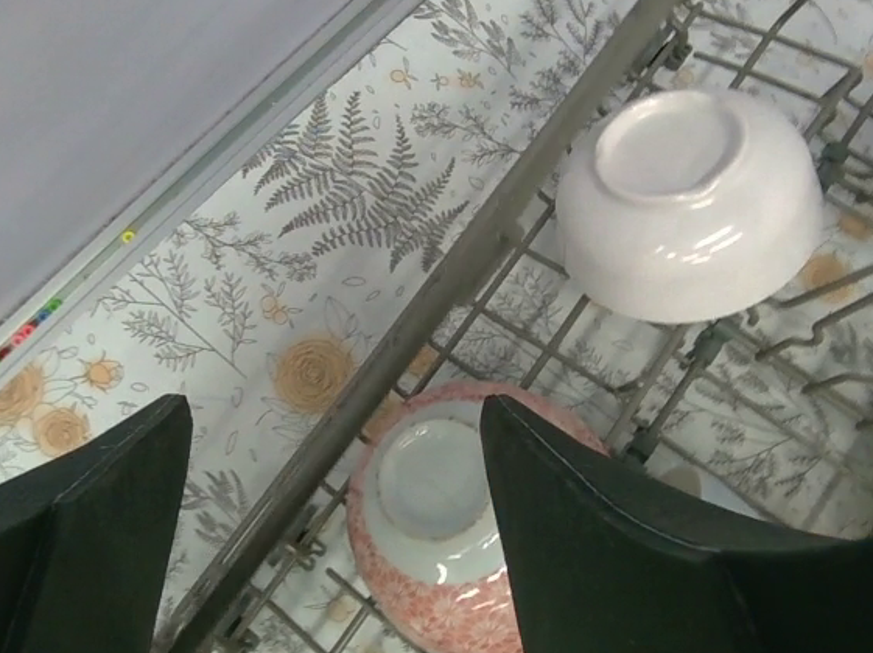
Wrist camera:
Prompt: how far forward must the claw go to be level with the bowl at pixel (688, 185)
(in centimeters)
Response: About 12.3 cm.

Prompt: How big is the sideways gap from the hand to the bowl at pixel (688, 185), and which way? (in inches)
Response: Right 5.2 in.

